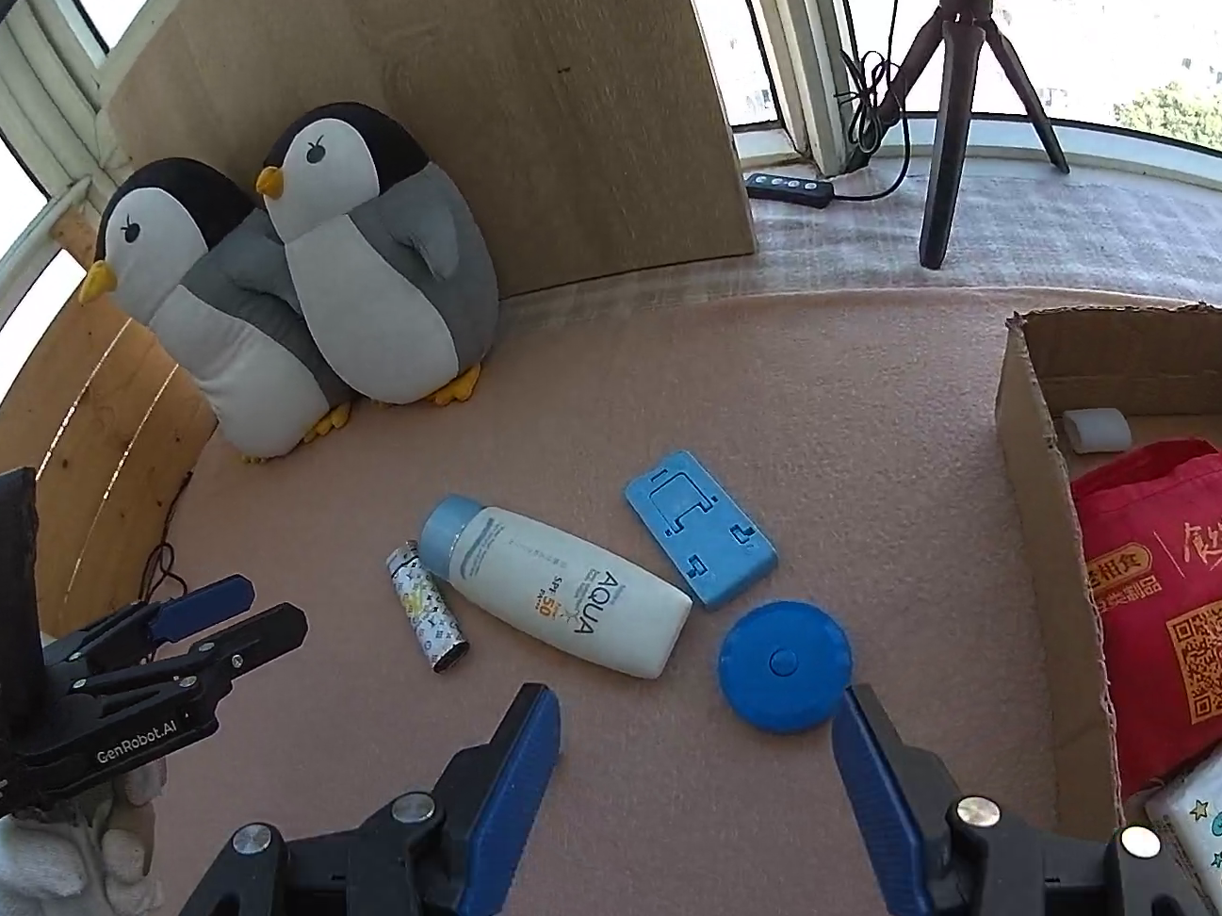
Q: what depth is the cardboard box at
Options: 382 mm | 38 mm | 81 mm | 177 mm
A: 177 mm
Q: Would you mind estimating how wide the white bottle is?
Options: 46 mm | 101 mm
A: 46 mm
Q: depth from camera for the counter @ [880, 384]
Options: 265 mm | 147 mm
A: 265 mm
Q: In the real world, how wide is the blue phone stand?
Options: 75 mm | 19 mm | 38 mm
A: 38 mm
Q: How far apart, point to point, are the white bottle @ [569, 600] and the monogram-print tube @ [428, 614]?
Options: 162 mm | 91 mm
A: 91 mm
Q: What is the distance between the camera and the red bag?
Options: 136 mm | 238 mm | 78 mm
A: 136 mm
